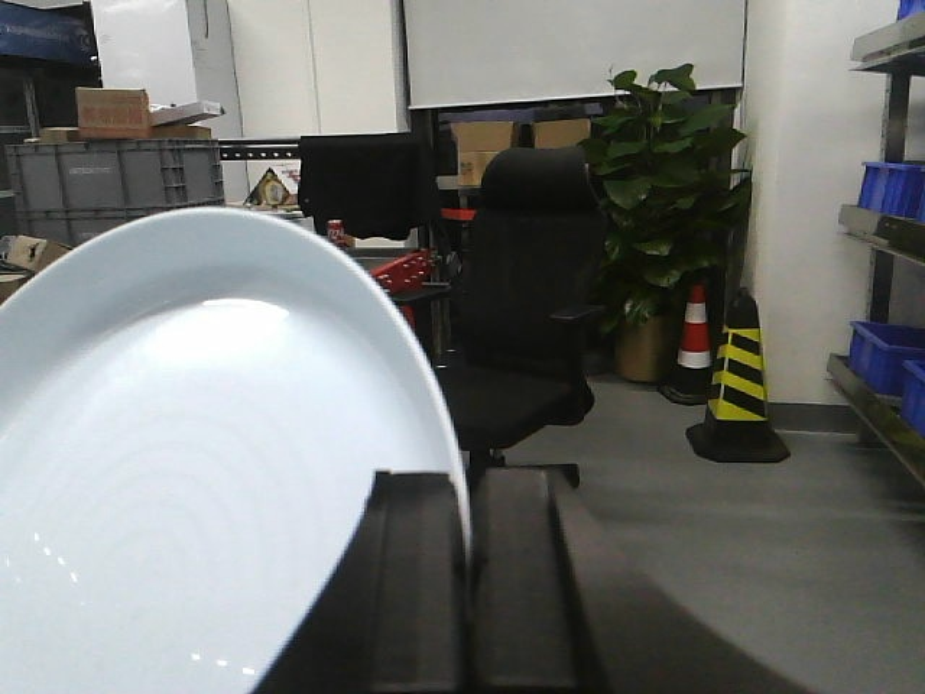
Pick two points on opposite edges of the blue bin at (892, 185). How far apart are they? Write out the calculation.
True size ≈ 13.4 cm
Opposite edges: (888, 212), (896, 164)
Size in the image = √((896 − 888)² + (212 − 164)²) = 49 px
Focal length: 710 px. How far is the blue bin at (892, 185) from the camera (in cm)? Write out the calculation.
Distance = focal length × true size ÷ size in the image = 710 × 13.4 ÷ 49 = 194.2 cm
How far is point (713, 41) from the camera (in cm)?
314.6
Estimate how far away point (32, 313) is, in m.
0.181
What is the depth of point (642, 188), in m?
2.796
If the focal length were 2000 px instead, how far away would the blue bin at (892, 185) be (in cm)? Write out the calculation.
Distance = focal length × true size ÷ size in the image = 2000 × 13.4 ÷ 49 = 546.9 cm
